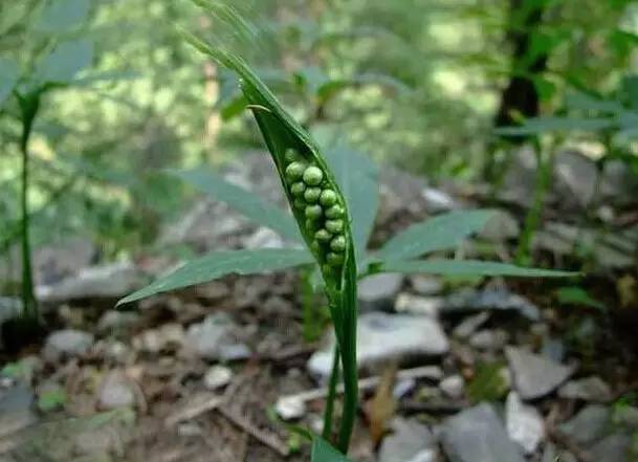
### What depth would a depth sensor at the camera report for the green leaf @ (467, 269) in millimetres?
approximately 381 mm

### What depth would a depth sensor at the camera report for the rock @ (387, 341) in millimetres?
approximately 488 mm

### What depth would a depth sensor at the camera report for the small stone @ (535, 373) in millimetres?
approximately 473 mm

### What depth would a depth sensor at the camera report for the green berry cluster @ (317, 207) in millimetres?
approximately 336 mm

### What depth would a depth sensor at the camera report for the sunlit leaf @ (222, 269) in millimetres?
approximately 352 mm

